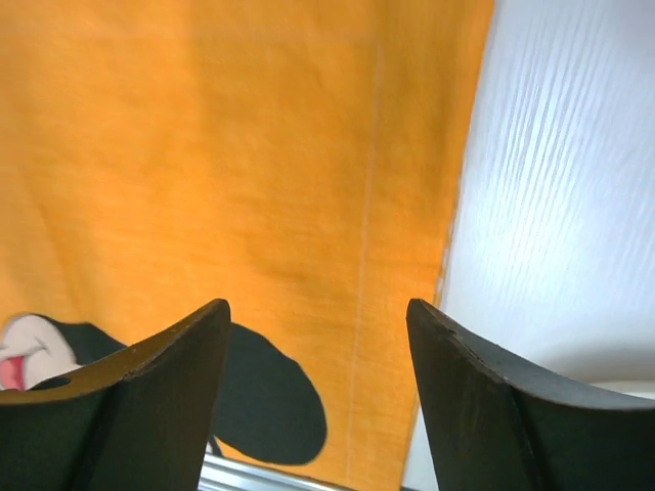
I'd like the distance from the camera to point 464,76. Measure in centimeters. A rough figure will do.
19 centimeters.
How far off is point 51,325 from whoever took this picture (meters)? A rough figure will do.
The depth is 0.36 meters.
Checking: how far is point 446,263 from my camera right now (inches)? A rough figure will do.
The depth is 9 inches.
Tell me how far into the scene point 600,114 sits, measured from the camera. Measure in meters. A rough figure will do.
0.18 meters or so.
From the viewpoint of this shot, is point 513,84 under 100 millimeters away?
no
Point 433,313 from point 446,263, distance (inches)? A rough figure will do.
Roughly 5 inches.
